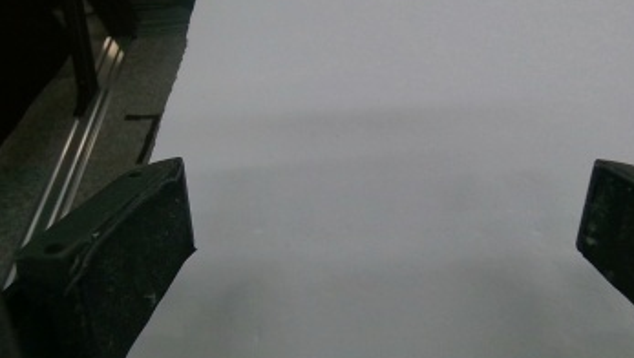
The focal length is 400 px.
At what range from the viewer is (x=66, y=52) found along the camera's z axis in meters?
1.187

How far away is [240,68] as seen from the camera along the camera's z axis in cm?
17.6

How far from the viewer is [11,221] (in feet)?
3.278

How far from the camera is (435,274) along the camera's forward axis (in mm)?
117

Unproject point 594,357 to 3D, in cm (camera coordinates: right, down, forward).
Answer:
(7.2, 4.7, 10.0)

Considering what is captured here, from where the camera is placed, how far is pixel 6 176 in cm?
107.8

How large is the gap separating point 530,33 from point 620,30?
1.50 inches

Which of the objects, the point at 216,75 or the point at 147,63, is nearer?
the point at 216,75

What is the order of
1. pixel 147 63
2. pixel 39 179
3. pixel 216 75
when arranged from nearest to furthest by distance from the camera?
pixel 216 75 < pixel 39 179 < pixel 147 63

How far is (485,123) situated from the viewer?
0.144m

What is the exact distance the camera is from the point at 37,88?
1.135 metres

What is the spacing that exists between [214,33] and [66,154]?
1.104 meters

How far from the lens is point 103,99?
3.990 ft

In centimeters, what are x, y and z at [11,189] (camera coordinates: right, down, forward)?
(-77.5, 2.5, 105.1)

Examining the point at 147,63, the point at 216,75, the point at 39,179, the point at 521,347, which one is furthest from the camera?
the point at 147,63

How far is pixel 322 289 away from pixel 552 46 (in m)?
0.140

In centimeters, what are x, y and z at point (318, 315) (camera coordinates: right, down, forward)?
(0.1, 3.9, 11.6)

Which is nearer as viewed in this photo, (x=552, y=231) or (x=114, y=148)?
(x=552, y=231)

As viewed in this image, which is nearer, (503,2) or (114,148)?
(503,2)

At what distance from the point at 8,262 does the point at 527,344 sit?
113.5cm

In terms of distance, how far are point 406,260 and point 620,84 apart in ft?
0.370

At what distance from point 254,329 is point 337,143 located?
0.070 m

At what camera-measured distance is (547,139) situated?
5.38 inches
